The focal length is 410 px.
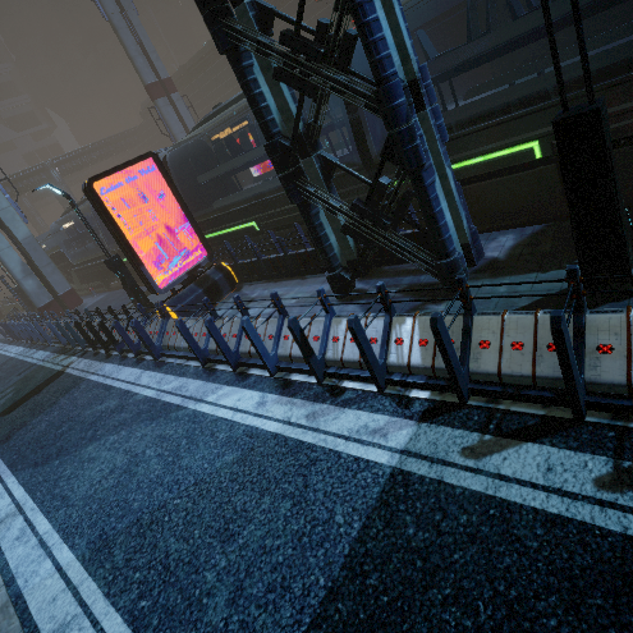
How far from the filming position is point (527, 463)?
4.32 metres

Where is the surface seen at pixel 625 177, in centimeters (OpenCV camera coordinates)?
(538, -246, 738)

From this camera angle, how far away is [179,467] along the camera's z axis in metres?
6.61

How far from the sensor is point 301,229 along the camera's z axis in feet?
39.3

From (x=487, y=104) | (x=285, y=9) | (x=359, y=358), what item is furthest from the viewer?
(x=285, y=9)

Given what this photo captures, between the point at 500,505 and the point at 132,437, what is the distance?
670cm

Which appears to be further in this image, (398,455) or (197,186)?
(197,186)

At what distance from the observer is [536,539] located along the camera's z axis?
12.2 feet

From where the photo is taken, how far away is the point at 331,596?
13.1ft

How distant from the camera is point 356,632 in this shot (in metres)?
3.68

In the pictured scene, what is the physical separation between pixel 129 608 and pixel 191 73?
49803 millimetres

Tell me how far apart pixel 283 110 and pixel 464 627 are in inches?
326

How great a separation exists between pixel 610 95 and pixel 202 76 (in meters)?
44.0

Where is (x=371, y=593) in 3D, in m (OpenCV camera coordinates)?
(0.48, 2.49, 3.89)

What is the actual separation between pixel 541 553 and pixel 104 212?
1127cm

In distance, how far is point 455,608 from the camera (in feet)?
11.6

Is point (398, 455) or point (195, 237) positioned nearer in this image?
point (398, 455)

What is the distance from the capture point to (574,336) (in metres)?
4.58

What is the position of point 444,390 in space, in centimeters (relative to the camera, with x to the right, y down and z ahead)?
(165, 95, 553)

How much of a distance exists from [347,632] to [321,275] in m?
8.34

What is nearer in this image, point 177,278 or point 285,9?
point 177,278

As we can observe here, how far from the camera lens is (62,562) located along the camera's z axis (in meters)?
5.89

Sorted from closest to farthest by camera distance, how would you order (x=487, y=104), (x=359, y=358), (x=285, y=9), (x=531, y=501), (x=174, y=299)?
(x=531, y=501) < (x=359, y=358) < (x=487, y=104) < (x=174, y=299) < (x=285, y=9)
